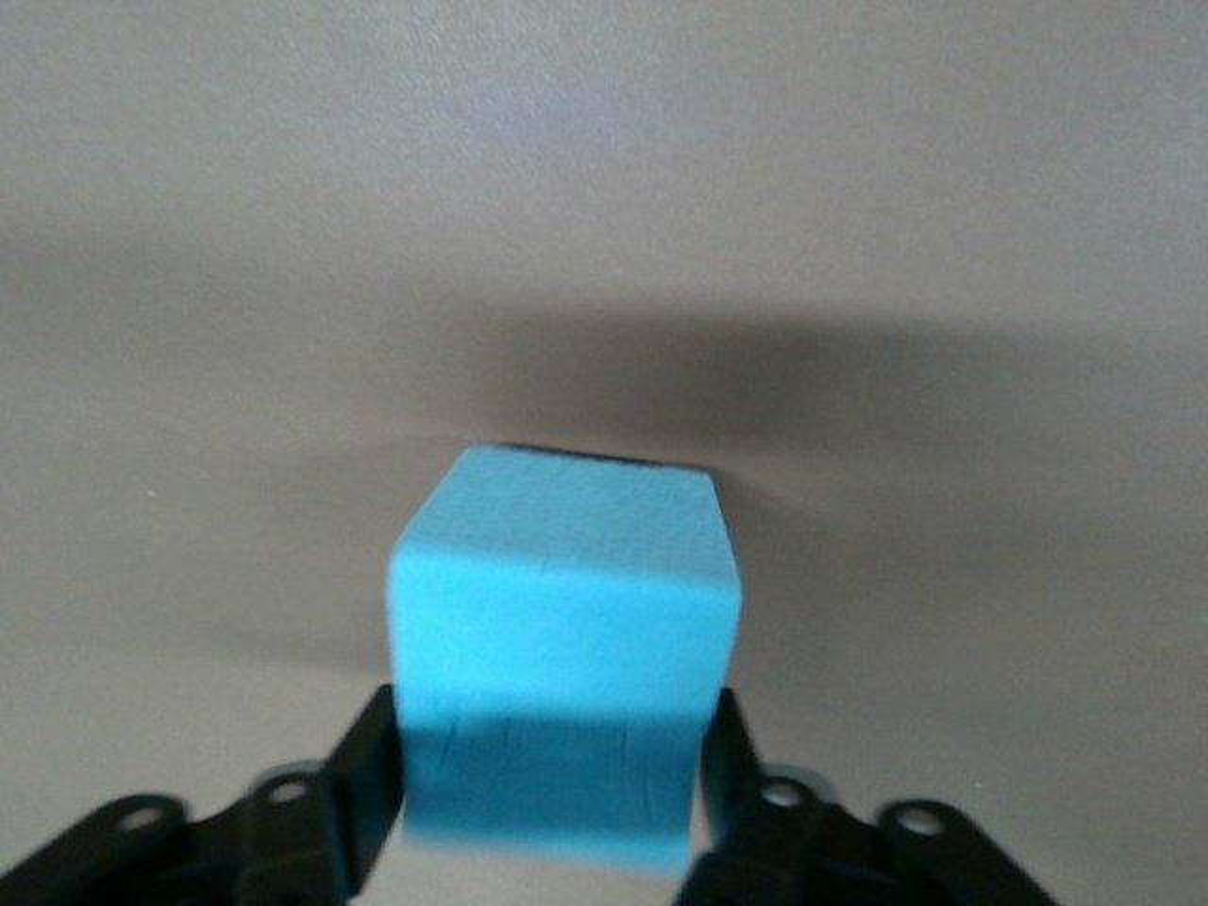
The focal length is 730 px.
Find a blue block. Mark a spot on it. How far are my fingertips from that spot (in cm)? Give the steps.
Where the fingertips would meet: pixel (560, 721), depth ~ 16.4 cm
Blue block: pixel (563, 593), depth ~ 13.2 cm
Ahead = object depth - fingertip depth = 13.2 - 16.4 = -3.2 cm
Right of the fingertips ~ 0.3 cm
Down from the fingertips ~ -3.5 cm
Straight-line distance = sqrt(ahead**2 + right**2 + down**2) = sqrt((-3.2)**2 + 0.3**2 + (-3.5)**2) = 4.8 cm
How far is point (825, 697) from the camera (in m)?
0.22
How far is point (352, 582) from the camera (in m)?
0.22
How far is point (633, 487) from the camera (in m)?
0.17
